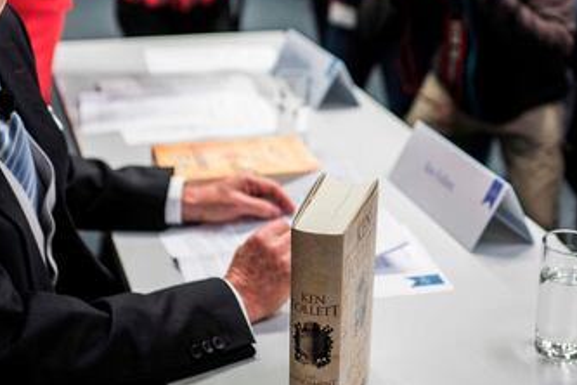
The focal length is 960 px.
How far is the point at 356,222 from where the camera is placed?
3.08 feet

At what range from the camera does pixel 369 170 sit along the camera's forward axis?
1721 millimetres

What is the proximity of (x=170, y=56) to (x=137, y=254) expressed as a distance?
3.58 feet

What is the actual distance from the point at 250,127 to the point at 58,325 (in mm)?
905

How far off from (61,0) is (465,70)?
927 mm

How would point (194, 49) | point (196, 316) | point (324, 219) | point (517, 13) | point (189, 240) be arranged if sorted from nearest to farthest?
point (324, 219), point (196, 316), point (189, 240), point (517, 13), point (194, 49)

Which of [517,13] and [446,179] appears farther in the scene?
[517,13]

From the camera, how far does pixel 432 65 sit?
94.1 inches

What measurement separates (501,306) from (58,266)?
24.4 inches

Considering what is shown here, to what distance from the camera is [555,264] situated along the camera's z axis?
1186 millimetres

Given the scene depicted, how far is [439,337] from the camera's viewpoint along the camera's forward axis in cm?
122

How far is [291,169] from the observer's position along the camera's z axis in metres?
1.68

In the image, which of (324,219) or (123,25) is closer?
(324,219)

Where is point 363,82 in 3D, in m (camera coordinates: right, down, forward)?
(0.24, -0.35, 3.04)

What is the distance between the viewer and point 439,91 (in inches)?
92.4

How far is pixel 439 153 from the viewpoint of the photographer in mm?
1539

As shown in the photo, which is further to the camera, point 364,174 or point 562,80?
point 562,80

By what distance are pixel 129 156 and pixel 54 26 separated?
0.42 m

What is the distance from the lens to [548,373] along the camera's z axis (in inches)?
45.7

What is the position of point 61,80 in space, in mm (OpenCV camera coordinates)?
(-523, -260, 2243)

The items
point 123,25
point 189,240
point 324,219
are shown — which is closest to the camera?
point 324,219

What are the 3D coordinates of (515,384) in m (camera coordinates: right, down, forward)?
(0.27, 0.22, 1.14)

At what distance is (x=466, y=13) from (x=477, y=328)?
111 centimetres
